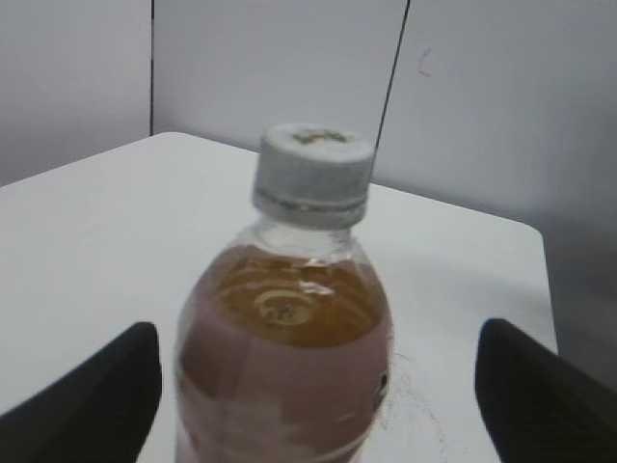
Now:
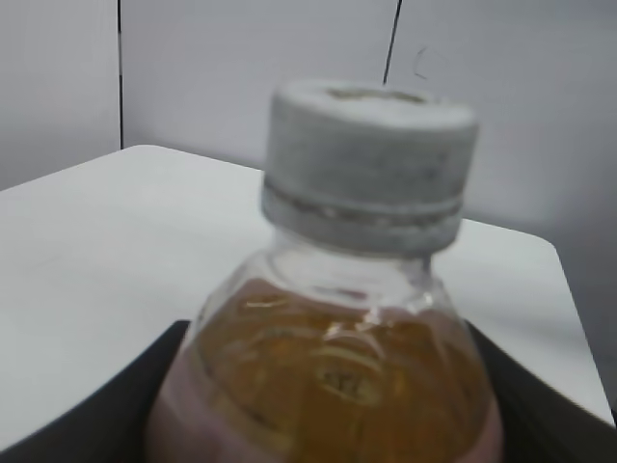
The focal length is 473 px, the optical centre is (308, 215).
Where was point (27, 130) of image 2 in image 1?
[72, 115]
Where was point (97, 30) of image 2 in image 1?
[134, 25]
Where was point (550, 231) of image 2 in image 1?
[539, 217]
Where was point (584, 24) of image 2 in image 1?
[573, 29]
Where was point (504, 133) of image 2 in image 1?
[499, 127]
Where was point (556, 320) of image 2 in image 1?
[527, 292]
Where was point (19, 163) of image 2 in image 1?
[65, 144]
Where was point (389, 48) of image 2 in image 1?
[396, 47]
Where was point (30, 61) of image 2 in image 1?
[76, 54]
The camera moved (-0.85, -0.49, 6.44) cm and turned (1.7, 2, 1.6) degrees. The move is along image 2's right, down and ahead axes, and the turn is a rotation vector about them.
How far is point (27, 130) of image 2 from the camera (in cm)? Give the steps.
In image 1: (72, 115)
Lens distortion: small
Corrected for the turn = (72, 115) rotated by (-1.7, -2, -1.6) degrees = (50, 135)
Shift in x = 50 - 27 = 23 px
Pixels from centre = 50 - 308 = -258 px
Depth = (focal length × move right - pixels from centre × move ahead) / shift = (473 × (-0.85) - (-258) × 6.44) / 23 = (-402.05 - (-1661.52)) / 23 = 1259.47 / 23 = 54.8 cm
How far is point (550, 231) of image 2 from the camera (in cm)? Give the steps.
In image 1: (539, 217)
Lens distortion: small
Corrected for the turn = (539, 217) rotated by (-1.7, -2, -1.6) degrees = (519, 225)
Shift in x = 519 - 550 = -31 px
Pixels from centre = 519 - 308 = 211 px
Depth = (focal length × move right - pixels from centre × move ahead) / shift = (473 × (-0.85) - 211 × 6.44) / (-31) = (-402.05 - 1358.84) / (-31) = -1760.89 / (-31) = 56.8 cm
